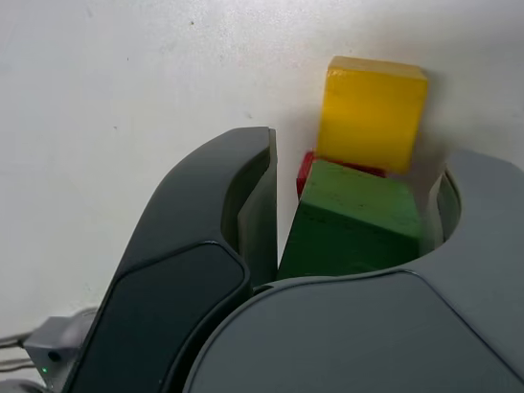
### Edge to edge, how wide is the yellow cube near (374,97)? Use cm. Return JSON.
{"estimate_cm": 3.8}

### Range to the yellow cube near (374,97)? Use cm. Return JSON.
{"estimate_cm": 14.6}

